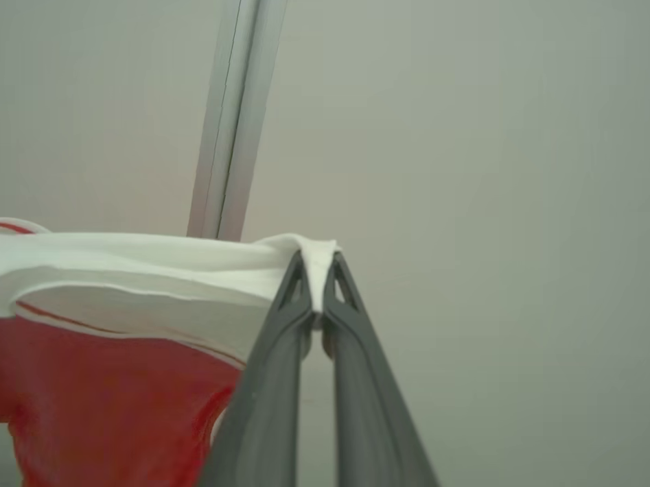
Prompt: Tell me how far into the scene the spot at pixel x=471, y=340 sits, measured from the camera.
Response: That's 0.434 m.

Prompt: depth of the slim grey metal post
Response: Its depth is about 0.419 m.

